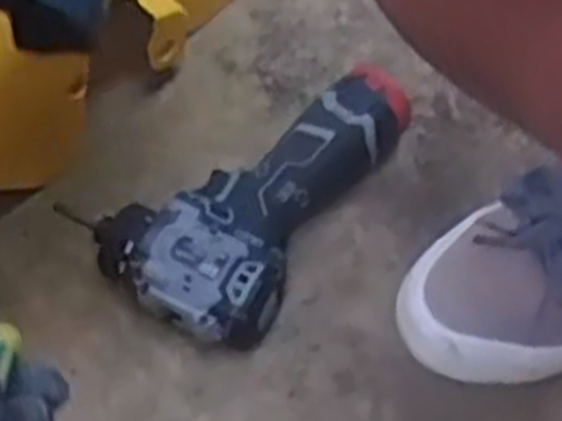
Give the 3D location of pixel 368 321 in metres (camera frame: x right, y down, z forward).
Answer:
(0.053, 0.067, 0.636)

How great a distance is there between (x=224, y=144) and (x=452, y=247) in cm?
16.4

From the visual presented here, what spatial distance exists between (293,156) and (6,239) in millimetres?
184

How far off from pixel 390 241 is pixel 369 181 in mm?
41

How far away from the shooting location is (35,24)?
0.355 m

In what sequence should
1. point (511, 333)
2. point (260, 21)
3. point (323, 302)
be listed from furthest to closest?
point (260, 21)
point (323, 302)
point (511, 333)

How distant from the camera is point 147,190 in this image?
2.161 feet

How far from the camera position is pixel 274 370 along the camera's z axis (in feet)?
2.041

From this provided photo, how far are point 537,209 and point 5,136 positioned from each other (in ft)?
1.021

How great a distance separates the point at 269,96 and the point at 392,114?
9.7 centimetres

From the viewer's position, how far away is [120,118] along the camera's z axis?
677mm

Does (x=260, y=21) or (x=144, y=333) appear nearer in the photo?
(x=144, y=333)

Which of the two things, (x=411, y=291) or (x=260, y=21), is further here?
(x=260, y=21)

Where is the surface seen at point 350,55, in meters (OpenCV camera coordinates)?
(0.047, -0.104, 0.719)

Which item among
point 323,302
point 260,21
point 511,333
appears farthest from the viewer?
point 260,21

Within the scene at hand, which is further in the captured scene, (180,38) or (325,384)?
(180,38)

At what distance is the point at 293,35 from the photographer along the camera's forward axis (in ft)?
2.391

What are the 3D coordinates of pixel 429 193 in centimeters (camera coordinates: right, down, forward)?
(9.5, -1.1, 67.2)

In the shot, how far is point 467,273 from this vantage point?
60.5 centimetres

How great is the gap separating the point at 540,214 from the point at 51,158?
0.296 meters

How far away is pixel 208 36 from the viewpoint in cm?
71.7

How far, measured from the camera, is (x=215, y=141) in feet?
2.250

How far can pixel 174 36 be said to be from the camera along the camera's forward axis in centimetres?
67.9
